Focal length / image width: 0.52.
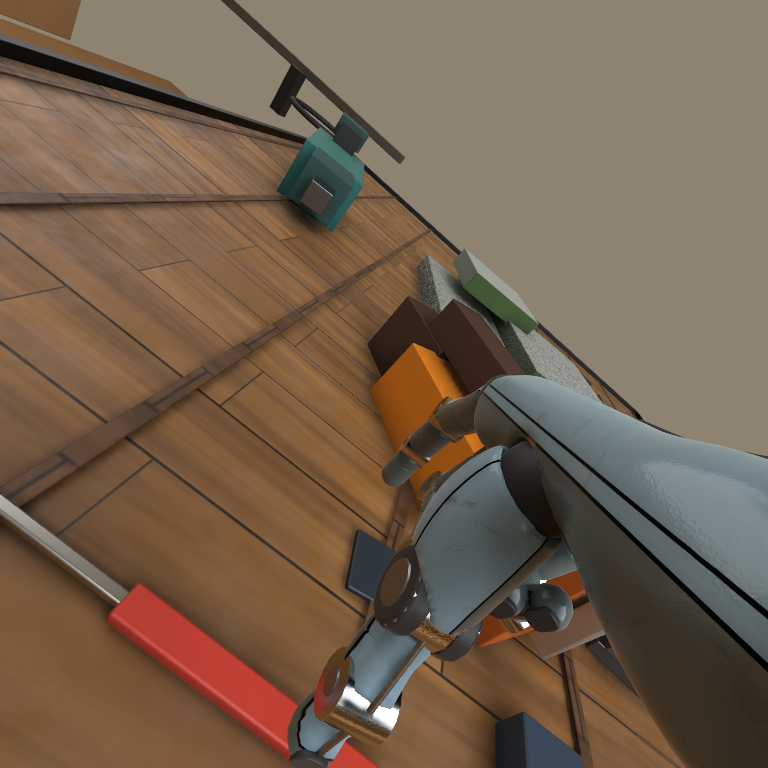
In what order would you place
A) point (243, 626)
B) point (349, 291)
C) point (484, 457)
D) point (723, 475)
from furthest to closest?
point (349, 291) → point (243, 626) → point (484, 457) → point (723, 475)

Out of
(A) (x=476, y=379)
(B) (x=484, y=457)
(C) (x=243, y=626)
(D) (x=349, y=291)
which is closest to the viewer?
(B) (x=484, y=457)

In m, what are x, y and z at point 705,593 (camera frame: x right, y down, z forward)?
(0.039, 0.026, 0.051)

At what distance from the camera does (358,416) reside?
1.592 feet

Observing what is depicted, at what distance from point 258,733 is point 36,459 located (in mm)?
194

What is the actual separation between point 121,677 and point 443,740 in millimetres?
210

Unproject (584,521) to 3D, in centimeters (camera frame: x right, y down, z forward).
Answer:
(3.5, 2.4, 7.3)

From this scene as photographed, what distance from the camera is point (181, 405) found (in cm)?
33.3

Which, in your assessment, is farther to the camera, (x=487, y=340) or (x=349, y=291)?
(x=349, y=291)

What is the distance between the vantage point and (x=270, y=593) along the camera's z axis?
0.899 feet

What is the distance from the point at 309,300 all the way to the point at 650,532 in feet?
1.939

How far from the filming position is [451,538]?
104mm

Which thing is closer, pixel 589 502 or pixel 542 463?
pixel 589 502

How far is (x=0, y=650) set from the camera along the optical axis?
180mm

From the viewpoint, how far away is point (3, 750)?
0.163 m

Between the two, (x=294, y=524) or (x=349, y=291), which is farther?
(x=349, y=291)

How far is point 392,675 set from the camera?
0.111 meters

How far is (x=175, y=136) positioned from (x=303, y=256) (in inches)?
11.96

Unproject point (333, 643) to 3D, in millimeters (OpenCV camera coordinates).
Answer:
(-34, 173, 278)

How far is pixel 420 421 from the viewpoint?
46.3cm

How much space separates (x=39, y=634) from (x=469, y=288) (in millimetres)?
975

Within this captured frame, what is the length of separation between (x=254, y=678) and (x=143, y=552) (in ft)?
0.310

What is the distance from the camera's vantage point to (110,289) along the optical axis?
0.370m
